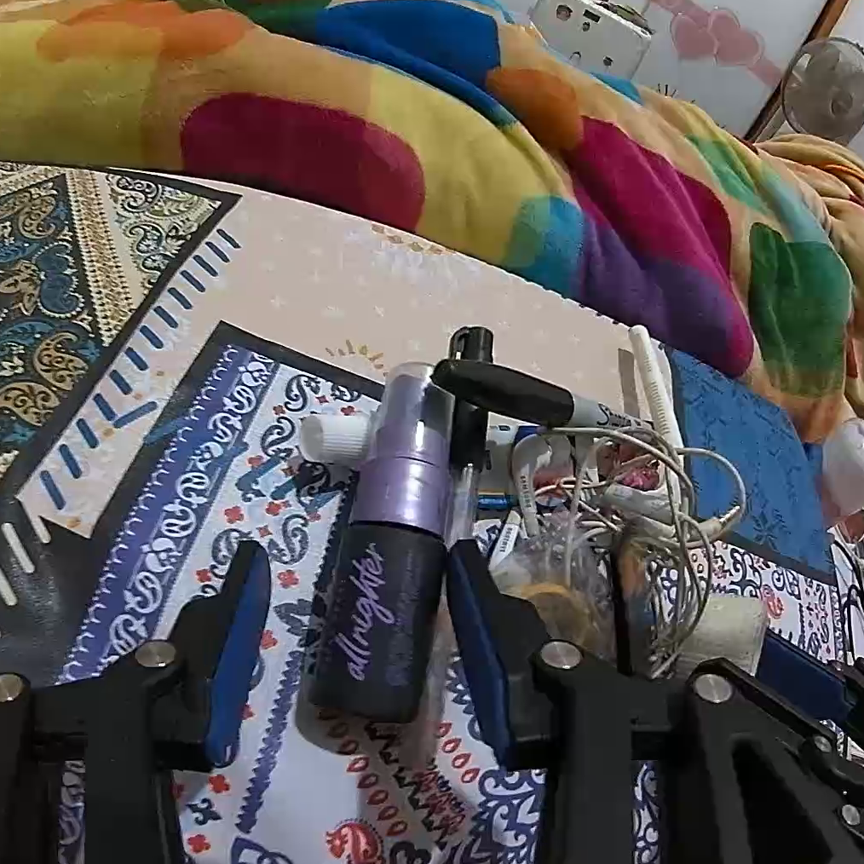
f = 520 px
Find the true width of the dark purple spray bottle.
2.3 cm

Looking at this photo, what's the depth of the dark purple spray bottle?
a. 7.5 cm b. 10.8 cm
b

